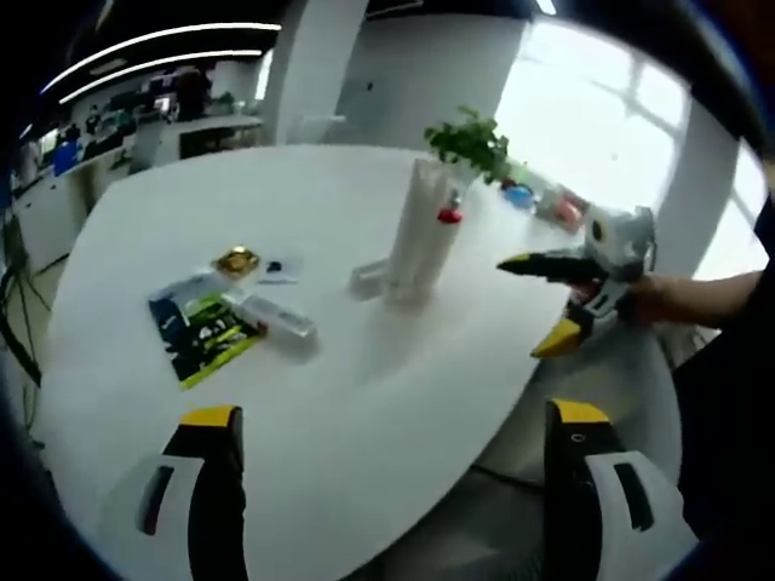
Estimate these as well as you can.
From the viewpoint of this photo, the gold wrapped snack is 0.33 metres away.
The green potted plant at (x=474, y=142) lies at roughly 0.84 metres from the camera.
